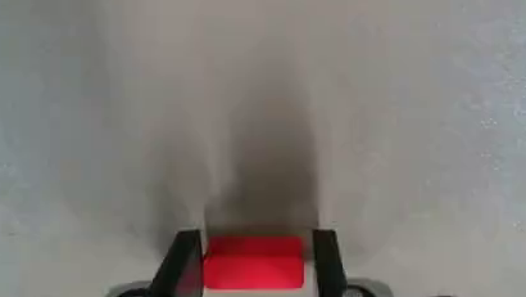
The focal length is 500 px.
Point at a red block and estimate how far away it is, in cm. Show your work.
Location: (239, 262)
Endpoints: (254, 237), (254, 288)
Span in the image = 288 - 237 = 51 px
Physical span ≈ 1.5 cm
Depth = focal length * physical span / span in the image = 500 * 1.5 / 51 = 14.7 cm
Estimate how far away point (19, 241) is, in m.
0.16
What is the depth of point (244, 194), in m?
0.16
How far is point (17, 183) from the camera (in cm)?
16.1
